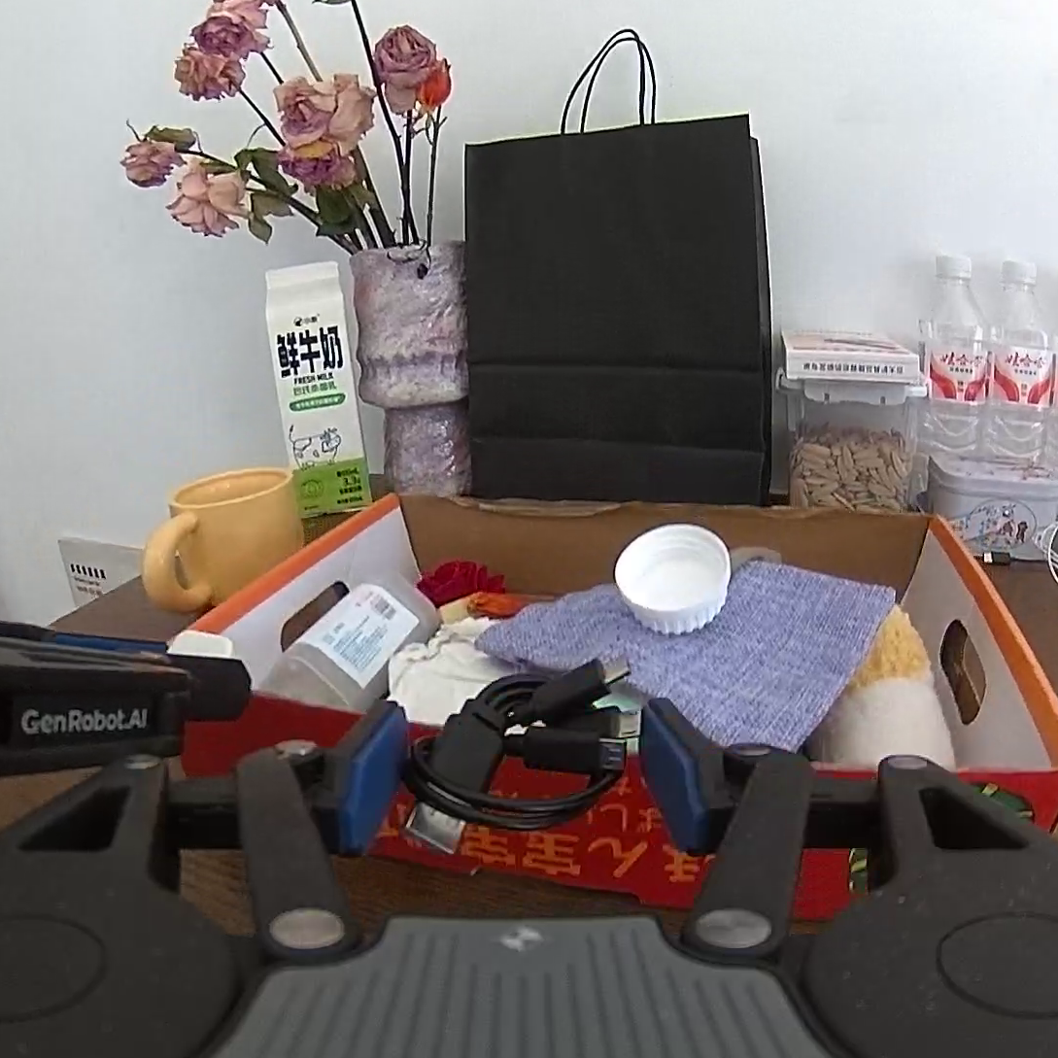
Would you say the white jar lid is wider than 0.1m? True or false?
false
The purple knitted cloth is how far from the camera (meters)? Just the number.
0.244
camera to the open orange cardboard box distance pls
Use meters. Just the number.
0.232
How much is the distance from the open orange cardboard box near column 1009, row 623 to the white jar lid near column 671, row 576 (meters)? Just the number.
0.138
